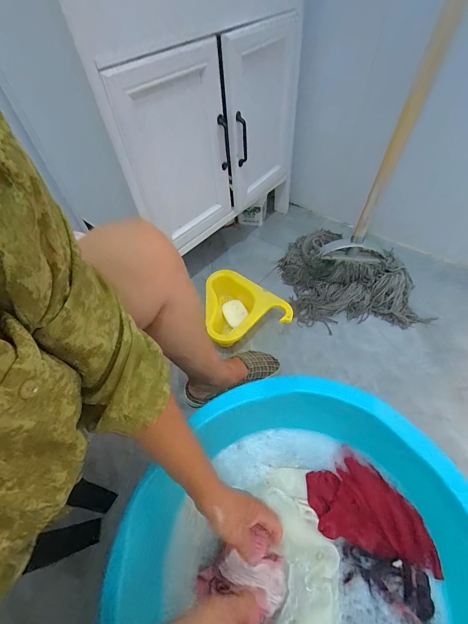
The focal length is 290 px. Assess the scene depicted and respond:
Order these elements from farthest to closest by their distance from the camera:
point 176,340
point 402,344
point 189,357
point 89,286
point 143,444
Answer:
point 402,344 > point 189,357 > point 176,340 > point 143,444 > point 89,286

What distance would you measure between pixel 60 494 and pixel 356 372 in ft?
2.038

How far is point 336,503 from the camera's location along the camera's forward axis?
0.464m

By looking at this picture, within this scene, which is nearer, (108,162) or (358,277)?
(108,162)

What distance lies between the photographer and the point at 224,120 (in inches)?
25.74

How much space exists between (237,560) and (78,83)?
76.2 centimetres

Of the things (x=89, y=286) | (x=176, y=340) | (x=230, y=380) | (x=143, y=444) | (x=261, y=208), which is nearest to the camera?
(x=89, y=286)

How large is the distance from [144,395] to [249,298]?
0.508m

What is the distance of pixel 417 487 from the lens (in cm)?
43.4

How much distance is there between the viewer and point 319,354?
733 millimetres

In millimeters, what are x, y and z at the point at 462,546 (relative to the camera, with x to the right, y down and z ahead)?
(294, 302, 378)

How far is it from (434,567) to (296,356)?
42.0 centimetres

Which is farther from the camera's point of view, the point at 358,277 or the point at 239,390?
the point at 358,277

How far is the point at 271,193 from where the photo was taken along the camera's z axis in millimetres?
1007

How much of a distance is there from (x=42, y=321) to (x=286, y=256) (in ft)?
2.553

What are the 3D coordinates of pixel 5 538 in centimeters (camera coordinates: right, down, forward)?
(-17.2, 17.1, 22.2)

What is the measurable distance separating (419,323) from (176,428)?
0.702 metres

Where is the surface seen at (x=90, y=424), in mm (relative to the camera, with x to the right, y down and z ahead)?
(-151, 119, 311)

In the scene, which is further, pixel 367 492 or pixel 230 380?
pixel 230 380

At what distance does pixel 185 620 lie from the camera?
320 mm

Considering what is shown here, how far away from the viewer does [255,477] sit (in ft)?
1.647

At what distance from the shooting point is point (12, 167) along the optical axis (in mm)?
162

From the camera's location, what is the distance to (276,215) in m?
1.139
